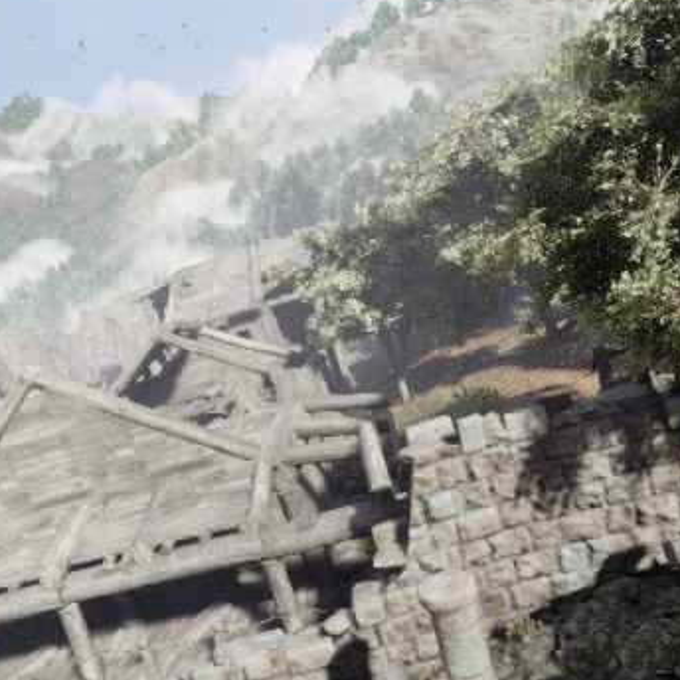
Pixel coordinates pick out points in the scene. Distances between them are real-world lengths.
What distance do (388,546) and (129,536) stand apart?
5532 millimetres

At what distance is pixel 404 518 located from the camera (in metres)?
9.42

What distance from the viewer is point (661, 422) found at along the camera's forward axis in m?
8.93

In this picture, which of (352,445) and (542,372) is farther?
(542,372)

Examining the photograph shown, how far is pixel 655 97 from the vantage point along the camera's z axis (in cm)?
893

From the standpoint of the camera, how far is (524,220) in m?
10.2

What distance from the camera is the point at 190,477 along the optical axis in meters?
13.2

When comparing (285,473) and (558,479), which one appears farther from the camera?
(285,473)

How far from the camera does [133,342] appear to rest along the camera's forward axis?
65.4m

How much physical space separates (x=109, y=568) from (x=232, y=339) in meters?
16.3

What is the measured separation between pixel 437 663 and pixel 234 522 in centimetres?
432

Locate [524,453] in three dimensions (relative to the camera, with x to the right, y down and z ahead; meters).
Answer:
(2.49, 1.64, 8.93)

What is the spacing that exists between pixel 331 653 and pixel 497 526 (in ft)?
10.1

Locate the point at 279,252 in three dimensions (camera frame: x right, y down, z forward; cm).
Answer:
(-332, -426, 3385)

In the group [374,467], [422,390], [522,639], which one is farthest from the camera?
[422,390]

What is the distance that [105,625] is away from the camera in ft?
43.4

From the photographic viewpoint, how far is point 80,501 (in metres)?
13.2

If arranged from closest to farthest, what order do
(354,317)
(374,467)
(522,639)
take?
(522,639)
(374,467)
(354,317)

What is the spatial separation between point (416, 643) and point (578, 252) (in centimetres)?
588

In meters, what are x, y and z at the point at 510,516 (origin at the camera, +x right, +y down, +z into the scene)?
(2.37, 2.55, 8.98)

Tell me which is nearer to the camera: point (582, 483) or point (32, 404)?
point (582, 483)

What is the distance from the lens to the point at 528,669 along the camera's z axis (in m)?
8.09

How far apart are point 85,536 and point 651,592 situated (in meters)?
10.0
